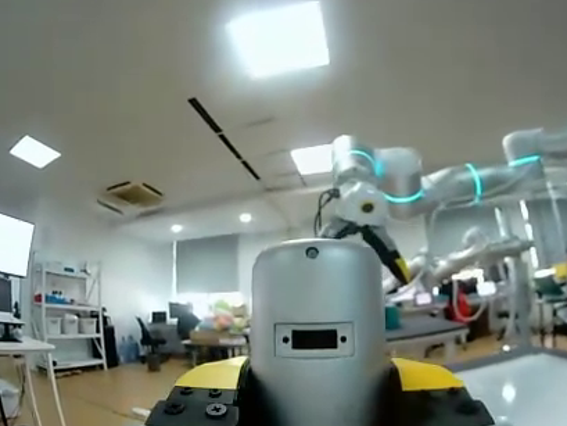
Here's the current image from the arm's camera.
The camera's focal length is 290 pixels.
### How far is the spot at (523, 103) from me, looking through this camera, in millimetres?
2145 millimetres

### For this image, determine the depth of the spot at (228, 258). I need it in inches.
208.0 inches

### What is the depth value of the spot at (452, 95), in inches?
89.3 inches

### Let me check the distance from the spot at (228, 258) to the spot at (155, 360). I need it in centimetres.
224.2 centimetres

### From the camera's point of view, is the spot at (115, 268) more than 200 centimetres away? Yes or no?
yes

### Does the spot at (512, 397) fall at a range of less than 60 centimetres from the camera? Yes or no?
yes

